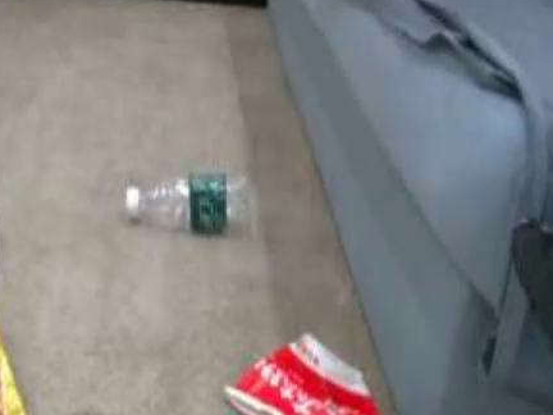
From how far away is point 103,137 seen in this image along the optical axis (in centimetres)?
111.6

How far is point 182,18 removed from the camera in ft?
5.733

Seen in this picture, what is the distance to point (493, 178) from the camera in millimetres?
496

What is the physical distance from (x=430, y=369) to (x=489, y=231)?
0.492 ft

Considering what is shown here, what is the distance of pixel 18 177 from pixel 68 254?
20.5 cm

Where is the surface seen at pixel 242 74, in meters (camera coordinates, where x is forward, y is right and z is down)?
(1.470, -0.083, -0.232)

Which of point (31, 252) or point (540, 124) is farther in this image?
point (31, 252)

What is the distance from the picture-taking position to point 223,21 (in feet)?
5.818

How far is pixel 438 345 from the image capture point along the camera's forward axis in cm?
59.9

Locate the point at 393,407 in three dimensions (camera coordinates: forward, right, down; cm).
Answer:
(71.5, 13.0, 17.0)

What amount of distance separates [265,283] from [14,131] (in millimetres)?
552

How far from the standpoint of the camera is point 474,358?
0.571 metres

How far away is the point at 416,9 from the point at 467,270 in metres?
0.250

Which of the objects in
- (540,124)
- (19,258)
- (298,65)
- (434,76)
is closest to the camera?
(540,124)

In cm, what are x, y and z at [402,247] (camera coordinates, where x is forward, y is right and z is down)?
(69.3, 13.4, 3.3)

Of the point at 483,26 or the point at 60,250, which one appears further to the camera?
the point at 60,250

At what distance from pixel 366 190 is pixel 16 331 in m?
0.461

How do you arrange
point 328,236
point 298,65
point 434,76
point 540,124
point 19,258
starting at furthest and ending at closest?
point 298,65, point 328,236, point 19,258, point 434,76, point 540,124

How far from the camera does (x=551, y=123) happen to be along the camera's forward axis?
0.471 metres

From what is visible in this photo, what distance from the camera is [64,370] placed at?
67.0 centimetres

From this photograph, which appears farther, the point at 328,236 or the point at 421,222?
the point at 328,236

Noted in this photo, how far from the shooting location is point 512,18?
2.203ft

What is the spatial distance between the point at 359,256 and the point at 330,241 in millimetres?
108
